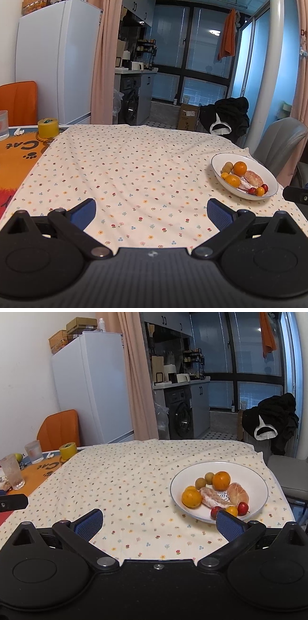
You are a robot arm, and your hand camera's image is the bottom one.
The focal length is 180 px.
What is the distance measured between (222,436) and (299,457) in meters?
1.696

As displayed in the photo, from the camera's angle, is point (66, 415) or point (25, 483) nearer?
point (25, 483)

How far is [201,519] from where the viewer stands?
0.907 feet

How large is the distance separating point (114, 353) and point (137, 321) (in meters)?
0.401

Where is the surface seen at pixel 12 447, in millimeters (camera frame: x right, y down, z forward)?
(-1149, -159, 1087)

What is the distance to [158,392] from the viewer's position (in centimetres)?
169.5

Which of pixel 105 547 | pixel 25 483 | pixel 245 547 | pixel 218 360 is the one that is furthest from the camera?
pixel 218 360

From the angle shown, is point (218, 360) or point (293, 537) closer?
point (293, 537)

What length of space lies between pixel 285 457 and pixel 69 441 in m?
1.590

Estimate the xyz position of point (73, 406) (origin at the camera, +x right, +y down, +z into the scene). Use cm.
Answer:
(-64.1, -47.6, 125.1)

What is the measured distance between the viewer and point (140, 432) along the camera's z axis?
4.891 ft

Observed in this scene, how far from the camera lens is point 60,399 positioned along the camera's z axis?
1.317 metres

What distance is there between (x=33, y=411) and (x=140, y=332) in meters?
1.111

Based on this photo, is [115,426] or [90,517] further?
[115,426]

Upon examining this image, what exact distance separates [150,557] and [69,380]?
136.4 centimetres

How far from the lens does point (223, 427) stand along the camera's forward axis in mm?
2739

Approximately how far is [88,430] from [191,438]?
1.445 metres

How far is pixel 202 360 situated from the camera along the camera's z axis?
2.439 meters

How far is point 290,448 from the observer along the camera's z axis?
1.057 meters

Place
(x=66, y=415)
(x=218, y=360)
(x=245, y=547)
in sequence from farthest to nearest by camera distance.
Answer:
1. (x=218, y=360)
2. (x=66, y=415)
3. (x=245, y=547)

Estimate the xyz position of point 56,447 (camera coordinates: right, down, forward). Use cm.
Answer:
(-80.2, -15.4, 129.1)

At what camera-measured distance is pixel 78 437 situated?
120.4cm

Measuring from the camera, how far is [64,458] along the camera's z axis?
71.0 cm
